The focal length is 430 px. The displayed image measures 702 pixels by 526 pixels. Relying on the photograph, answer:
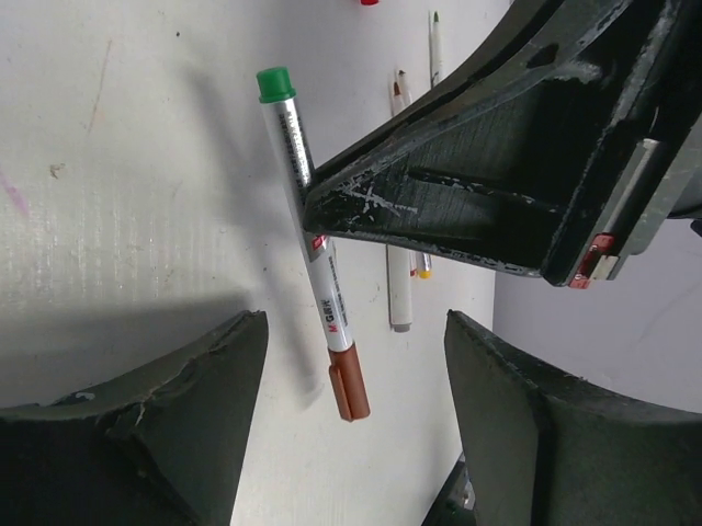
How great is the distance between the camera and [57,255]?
0.09 meters

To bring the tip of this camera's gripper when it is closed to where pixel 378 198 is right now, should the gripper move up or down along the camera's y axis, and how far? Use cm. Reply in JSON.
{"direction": "up", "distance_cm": 3.8}

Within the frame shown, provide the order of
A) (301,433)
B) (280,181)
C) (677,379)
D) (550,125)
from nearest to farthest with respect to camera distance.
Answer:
(550,125) < (280,181) < (301,433) < (677,379)

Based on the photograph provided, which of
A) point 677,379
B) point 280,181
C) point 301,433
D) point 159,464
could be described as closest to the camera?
point 159,464

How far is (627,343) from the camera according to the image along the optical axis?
1.971 feet

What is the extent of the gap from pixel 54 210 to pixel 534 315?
0.66 metres

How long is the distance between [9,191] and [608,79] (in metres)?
0.14

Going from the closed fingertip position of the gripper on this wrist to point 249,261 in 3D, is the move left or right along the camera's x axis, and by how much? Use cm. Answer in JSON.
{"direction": "left", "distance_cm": 3.6}

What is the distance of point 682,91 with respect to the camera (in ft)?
0.37

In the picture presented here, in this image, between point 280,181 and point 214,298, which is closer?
point 214,298

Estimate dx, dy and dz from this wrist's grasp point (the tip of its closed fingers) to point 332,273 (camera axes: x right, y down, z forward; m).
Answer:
(-0.007, -0.016, 0.002)

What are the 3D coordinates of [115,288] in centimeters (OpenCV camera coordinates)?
(-5.9, 0.5, 10.6)

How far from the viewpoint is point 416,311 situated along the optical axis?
31.7 centimetres

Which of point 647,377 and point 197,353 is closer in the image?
point 197,353

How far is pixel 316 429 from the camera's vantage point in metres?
0.20

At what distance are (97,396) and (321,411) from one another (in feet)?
0.46

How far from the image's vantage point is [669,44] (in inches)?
4.26

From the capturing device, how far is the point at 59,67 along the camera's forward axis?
9.2 cm

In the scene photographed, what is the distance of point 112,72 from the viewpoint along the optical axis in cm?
10.2

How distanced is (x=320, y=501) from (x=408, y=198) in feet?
0.52

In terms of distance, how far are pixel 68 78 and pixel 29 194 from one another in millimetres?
27

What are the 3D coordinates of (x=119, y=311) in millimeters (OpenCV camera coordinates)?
(-58, 11, 107)

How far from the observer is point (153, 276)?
116mm

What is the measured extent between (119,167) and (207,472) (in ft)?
0.25

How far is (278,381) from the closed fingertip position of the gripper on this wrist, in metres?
0.04

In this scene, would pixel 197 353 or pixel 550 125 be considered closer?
pixel 197 353

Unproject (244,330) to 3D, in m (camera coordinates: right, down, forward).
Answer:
(-0.030, 0.018, 0.122)
